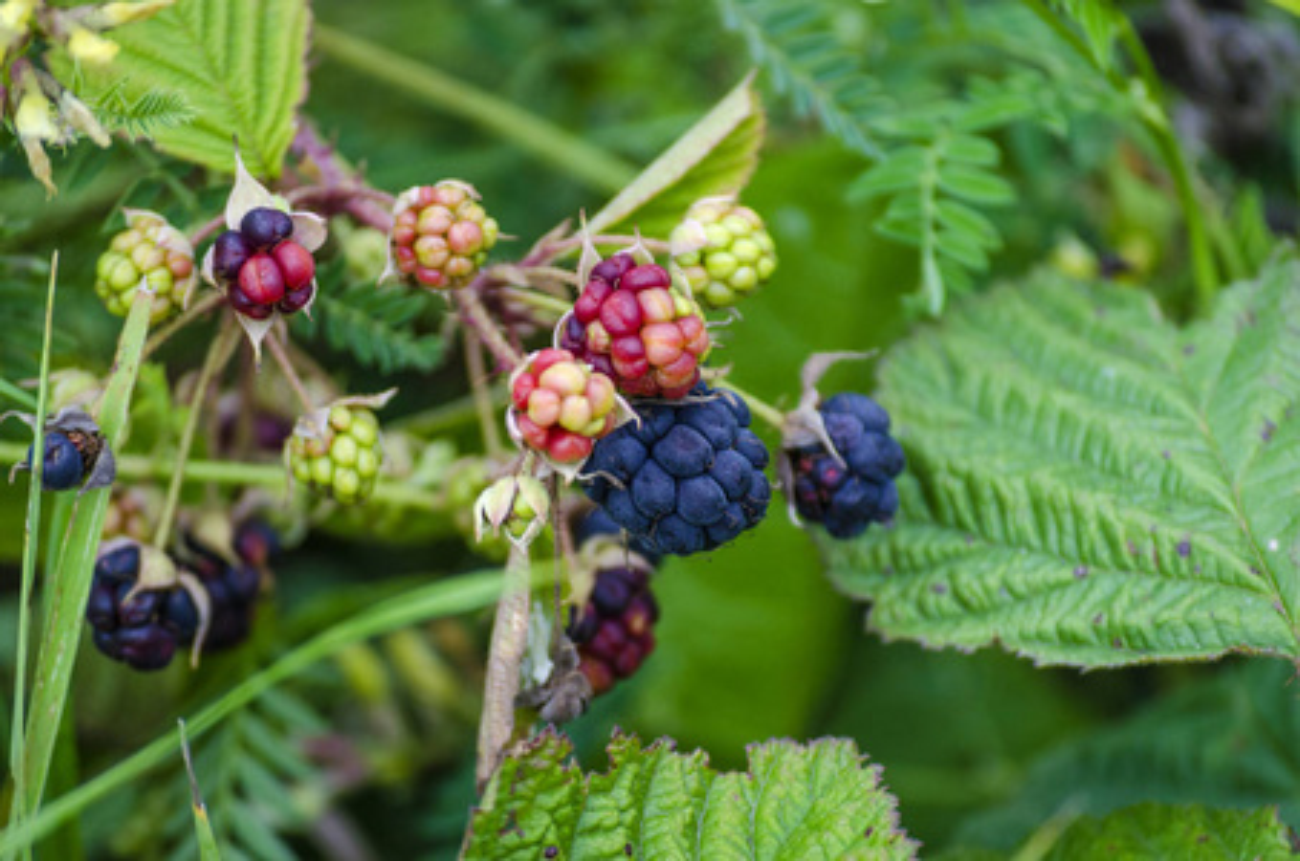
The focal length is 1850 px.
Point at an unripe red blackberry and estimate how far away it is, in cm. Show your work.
Pixel: (638, 328)
Edge pixels: (589, 282), (695, 383)
Size in the image = sqrt((695 - 589)**2 + (383 - 282)**2) = 146 px
True size ~ 1.4 cm
Distance from the camera = focal length * true size / size in the image = 1850 * 1.4 / 146 = 17.7 cm
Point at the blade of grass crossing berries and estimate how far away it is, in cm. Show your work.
Pixel: (78, 572)
Edge pixels: (27, 813), (142, 297)
Size in the image = sqrt((142 - 27)**2 + (813 - 297)**2) = 529 px
True size ~ 5.2 cm
Distance from the camera = focal length * true size / size in the image = 1850 * 5.2 / 529 = 18.2 cm
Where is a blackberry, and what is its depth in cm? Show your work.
Pixel: (684, 474)
Edge pixels: (586, 492), (767, 454)
Size in the image = sqrt((767 - 586)**2 + (492 - 454)**2) = 185 px
True size ~ 1.7 cm
Distance from the camera = focal length * true size / size in the image = 1850 * 1.7 / 185 = 17.0 cm
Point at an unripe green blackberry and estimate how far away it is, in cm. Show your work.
Pixel: (724, 251)
Edge pixels: (701, 202), (741, 297)
Size in the image = sqrt((741 - 701)**2 + (297 - 202)**2) = 103 px
True size ~ 1.0 cm
Distance from the camera = focal length * true size / size in the image = 1850 * 1.0 / 103 = 18.0 cm
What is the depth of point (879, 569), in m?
0.22
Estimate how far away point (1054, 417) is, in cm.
22.3
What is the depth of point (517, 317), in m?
0.20
